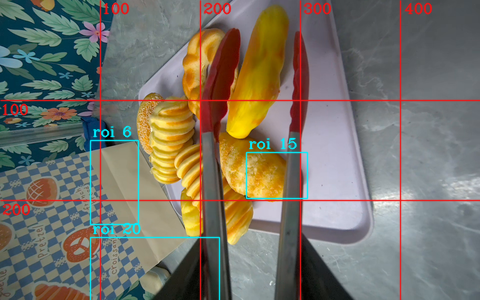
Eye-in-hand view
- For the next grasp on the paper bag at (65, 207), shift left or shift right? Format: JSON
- {"answer": "left"}
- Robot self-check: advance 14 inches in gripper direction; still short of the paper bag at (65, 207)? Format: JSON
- {"answer": false}
